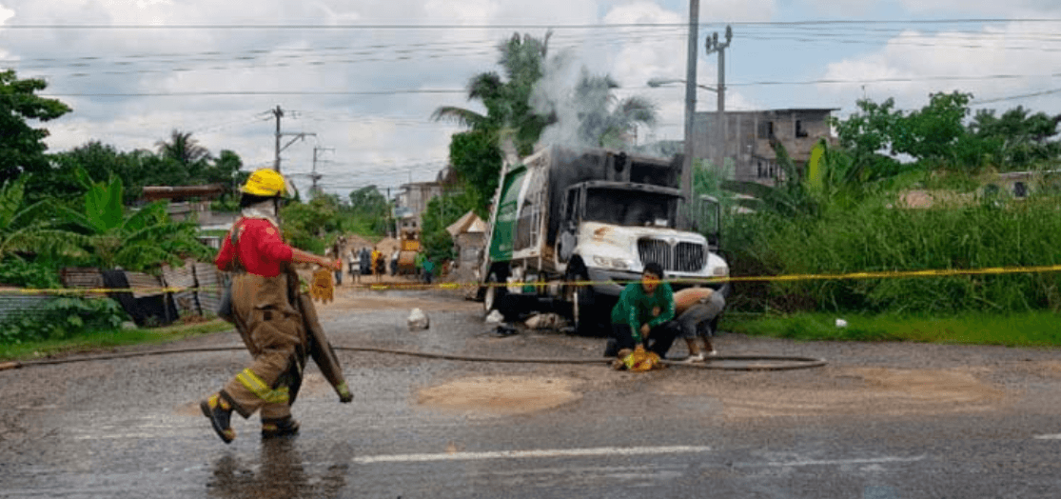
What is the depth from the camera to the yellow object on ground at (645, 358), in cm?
1054.7
